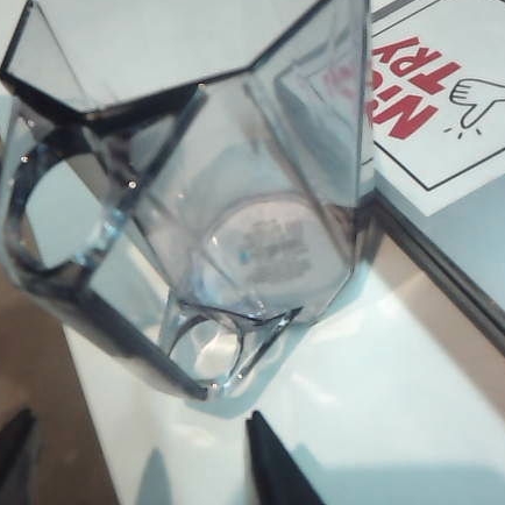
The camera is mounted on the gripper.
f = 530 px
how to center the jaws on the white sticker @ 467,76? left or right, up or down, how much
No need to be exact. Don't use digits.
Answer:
right: ninety-nine millimetres; up: thirty millimetres
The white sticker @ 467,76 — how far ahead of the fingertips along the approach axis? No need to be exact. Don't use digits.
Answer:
one hundred twenty millimetres
